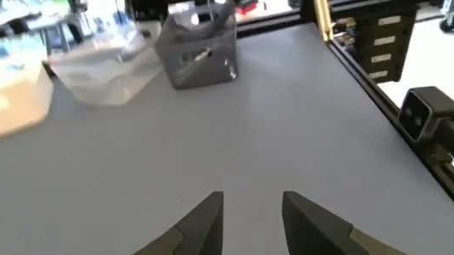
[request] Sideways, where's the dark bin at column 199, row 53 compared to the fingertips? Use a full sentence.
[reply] The arm's lateral step to align the jaws with the dark bin at column 199, row 53 is 2.2 in to the left.
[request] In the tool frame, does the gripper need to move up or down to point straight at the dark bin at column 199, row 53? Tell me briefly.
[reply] Go up.
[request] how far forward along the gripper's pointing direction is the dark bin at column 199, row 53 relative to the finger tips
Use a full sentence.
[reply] Along the gripper's pointing direction, the dark bin at column 199, row 53 lies ahead of the fingertips by 15.6 in.
